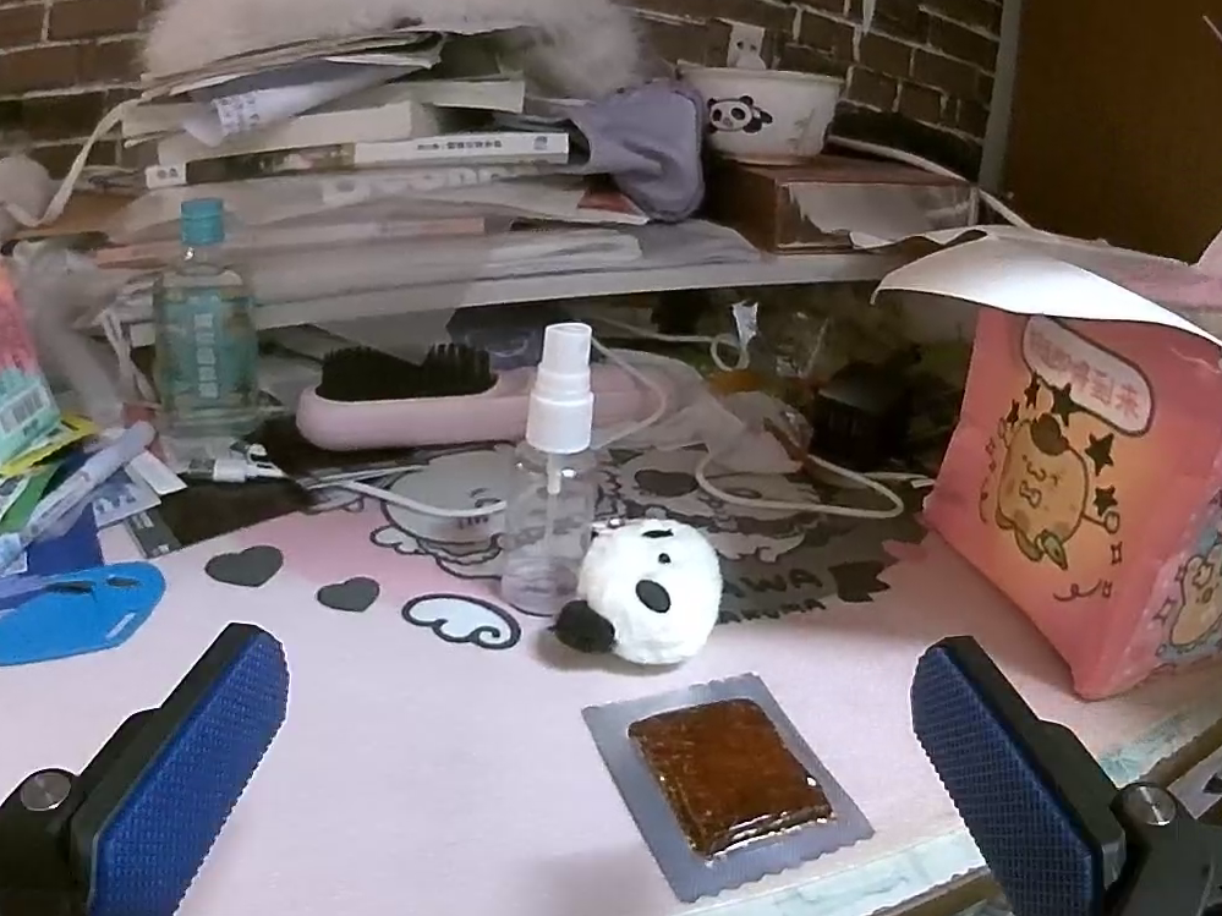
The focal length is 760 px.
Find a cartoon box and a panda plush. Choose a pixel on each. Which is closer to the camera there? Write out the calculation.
Cartoon box: pixel (1145, 473), depth ≈ 20.8 cm
Panda plush: pixel (650, 579), depth ≈ 23.4 cm
Comparison: 20.8 < 23.4
Closer: cartoon box
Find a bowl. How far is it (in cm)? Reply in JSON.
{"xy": [765, 115], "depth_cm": 44.8}
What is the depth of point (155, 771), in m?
0.073
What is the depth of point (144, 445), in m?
0.309
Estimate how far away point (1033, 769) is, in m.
0.072
